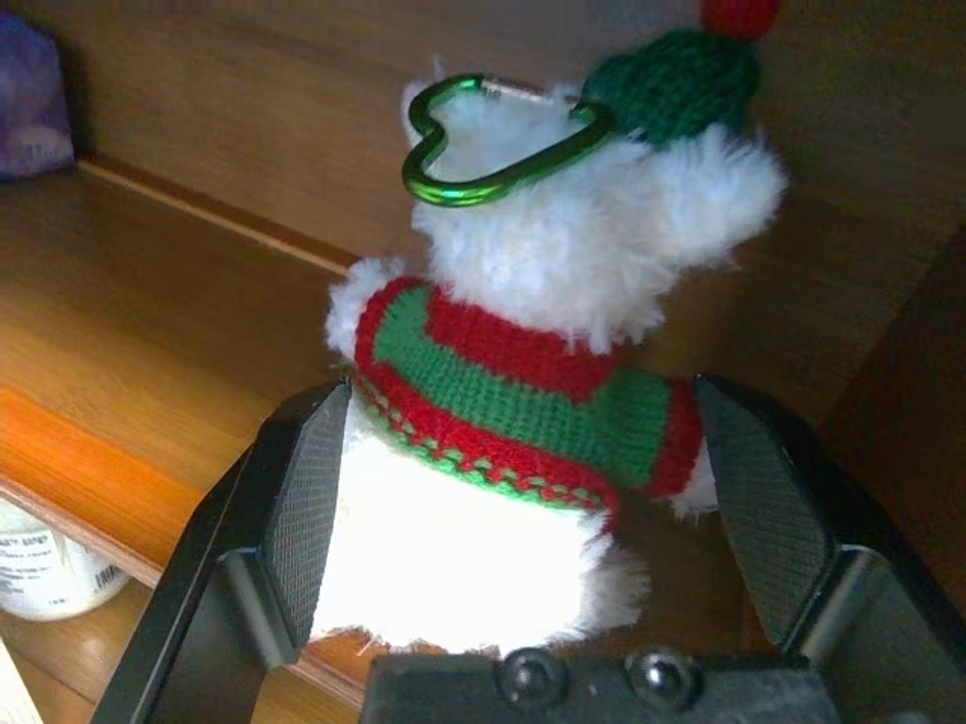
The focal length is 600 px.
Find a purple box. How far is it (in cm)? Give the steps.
Position in the image: (35, 127)
Edges: (36, 32), (36, 172)
Apparent size = 172 - 32 = 140 px
True size: about 6.5 cm
Distance from the camera = focal length * true size / apparent size = 600 * 6.5 / 140 = 27.9 cm
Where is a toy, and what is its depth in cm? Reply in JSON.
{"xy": [501, 423], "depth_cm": 13.2}
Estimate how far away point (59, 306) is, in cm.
23.6
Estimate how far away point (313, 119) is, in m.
0.260
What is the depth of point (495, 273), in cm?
12.9
